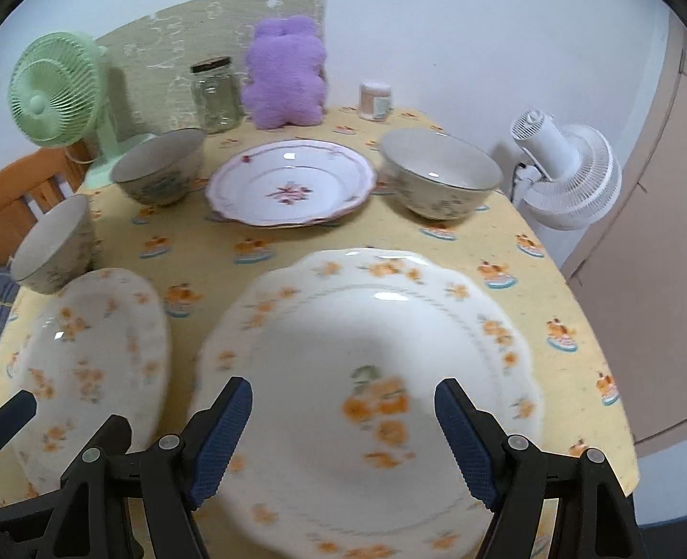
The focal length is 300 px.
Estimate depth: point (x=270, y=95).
40.1 centimetres
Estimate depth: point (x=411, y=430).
16.3 centimetres
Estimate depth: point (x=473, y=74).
49.1 centimetres
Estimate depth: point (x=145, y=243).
27.1 centimetres
